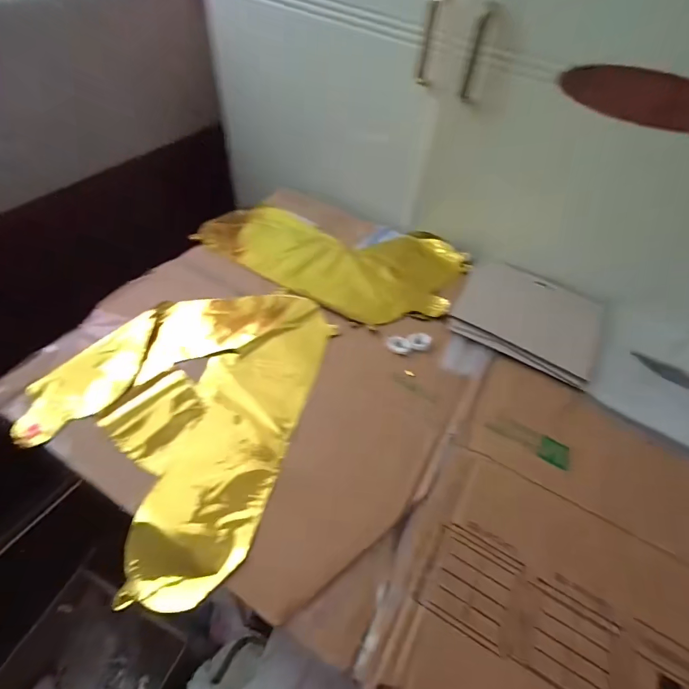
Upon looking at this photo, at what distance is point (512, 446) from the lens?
0.454 meters

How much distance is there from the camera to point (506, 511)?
0.404m

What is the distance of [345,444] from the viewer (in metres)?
0.445

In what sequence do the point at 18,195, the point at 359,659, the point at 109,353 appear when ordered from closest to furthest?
the point at 359,659 → the point at 109,353 → the point at 18,195

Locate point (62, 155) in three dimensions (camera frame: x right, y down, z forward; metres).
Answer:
(-0.779, -0.522, 1.094)

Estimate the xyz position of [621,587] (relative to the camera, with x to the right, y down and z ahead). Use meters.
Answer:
(0.257, 0.225, 0.366)

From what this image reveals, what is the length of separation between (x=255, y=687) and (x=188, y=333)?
0.420 m

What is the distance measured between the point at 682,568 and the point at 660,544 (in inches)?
1.08

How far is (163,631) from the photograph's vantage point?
0.680 metres

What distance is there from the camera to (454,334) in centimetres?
54.7

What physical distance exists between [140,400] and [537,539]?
44.4 centimetres

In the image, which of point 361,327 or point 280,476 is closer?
point 280,476

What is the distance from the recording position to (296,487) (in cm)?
40.7

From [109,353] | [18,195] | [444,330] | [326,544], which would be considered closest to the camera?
[326,544]

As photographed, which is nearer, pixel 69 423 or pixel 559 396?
pixel 69 423

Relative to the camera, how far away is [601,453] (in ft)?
1.511

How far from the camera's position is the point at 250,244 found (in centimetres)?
64.0

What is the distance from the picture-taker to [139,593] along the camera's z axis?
34.1cm

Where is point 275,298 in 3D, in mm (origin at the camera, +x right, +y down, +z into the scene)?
(-97, -64, 555)

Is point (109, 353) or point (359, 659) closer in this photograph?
point (359, 659)

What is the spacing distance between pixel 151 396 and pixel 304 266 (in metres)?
0.300

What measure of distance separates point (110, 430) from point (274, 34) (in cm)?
63.5

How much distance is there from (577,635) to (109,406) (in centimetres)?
51.5
